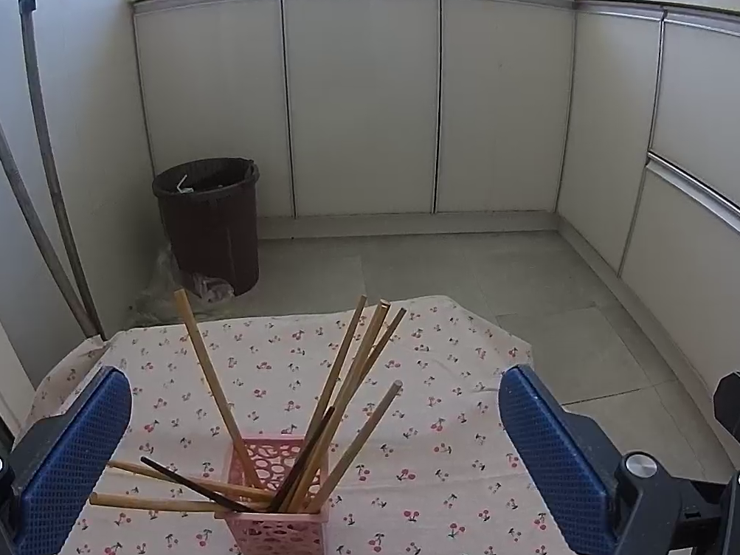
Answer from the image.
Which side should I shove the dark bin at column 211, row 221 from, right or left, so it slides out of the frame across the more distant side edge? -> left
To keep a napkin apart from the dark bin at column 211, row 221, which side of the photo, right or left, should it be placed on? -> right
